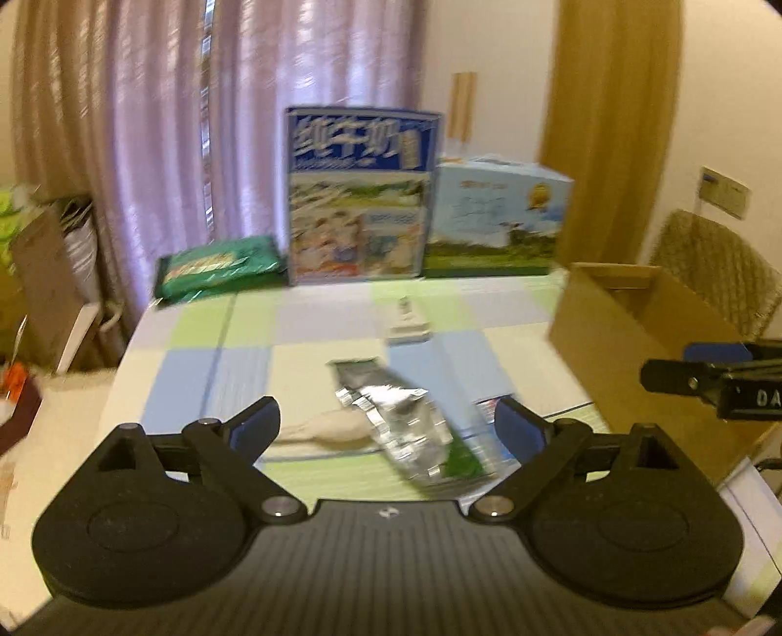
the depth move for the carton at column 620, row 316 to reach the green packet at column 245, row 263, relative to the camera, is farther
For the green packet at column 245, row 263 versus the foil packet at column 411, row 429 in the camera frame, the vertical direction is up.
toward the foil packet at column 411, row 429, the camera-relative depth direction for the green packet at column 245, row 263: closer
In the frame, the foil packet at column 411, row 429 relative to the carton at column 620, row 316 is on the left.
